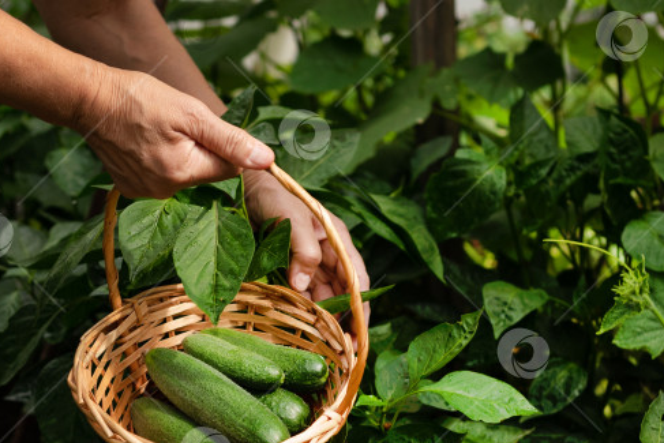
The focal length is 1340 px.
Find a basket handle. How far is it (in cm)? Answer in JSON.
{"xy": [330, 235], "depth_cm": 104.6}
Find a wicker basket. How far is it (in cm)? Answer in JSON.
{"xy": [169, 329], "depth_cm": 119.3}
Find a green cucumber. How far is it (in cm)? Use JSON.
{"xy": [214, 400], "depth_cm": 108.0}
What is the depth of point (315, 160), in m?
1.313
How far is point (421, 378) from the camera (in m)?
1.183
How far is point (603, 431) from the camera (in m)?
1.274
